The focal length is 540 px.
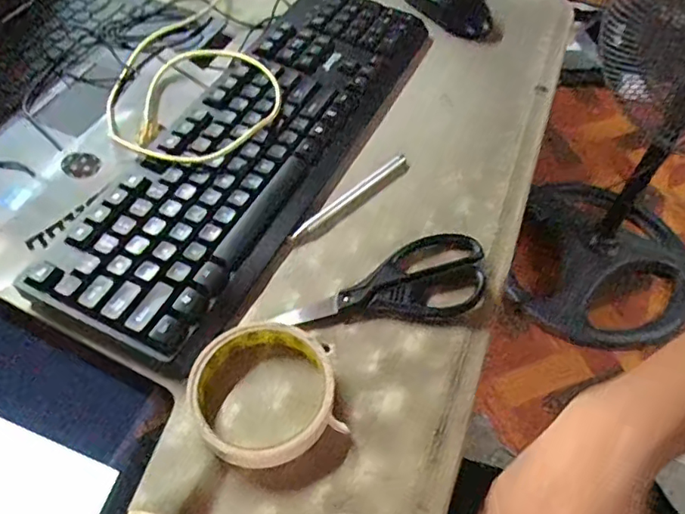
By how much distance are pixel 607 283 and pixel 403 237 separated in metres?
1.167

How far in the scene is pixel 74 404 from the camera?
0.266m

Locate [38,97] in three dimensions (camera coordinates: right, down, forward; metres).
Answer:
(-0.279, -0.147, 0.499)

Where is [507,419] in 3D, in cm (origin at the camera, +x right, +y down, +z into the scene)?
(35.2, 34.6, 115.7)

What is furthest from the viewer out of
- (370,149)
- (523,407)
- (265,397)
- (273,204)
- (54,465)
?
(523,407)

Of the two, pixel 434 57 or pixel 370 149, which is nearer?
pixel 370 149

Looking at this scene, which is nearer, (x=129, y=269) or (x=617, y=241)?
(x=129, y=269)

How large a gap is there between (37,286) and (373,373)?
0.759 feet

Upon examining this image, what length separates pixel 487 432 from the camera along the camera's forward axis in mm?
1134

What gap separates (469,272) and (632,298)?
122.6cm

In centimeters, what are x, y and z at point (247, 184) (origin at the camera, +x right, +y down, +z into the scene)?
(-7.4, -5.7, 42.1)

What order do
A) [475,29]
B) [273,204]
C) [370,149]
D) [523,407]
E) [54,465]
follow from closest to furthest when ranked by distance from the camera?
[54,465], [273,204], [370,149], [475,29], [523,407]

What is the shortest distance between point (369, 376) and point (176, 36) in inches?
15.86

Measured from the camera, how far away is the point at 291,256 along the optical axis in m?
0.409

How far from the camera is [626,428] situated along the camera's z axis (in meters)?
0.288

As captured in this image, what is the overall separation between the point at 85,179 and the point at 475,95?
36.0cm

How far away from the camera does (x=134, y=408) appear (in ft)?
0.932

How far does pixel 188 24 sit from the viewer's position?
559mm

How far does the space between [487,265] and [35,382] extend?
29.2 centimetres

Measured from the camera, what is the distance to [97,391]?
27.5 cm

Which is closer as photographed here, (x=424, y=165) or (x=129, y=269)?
(x=129, y=269)

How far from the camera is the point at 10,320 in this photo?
10.20 inches

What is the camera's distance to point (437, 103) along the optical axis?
1.687 feet
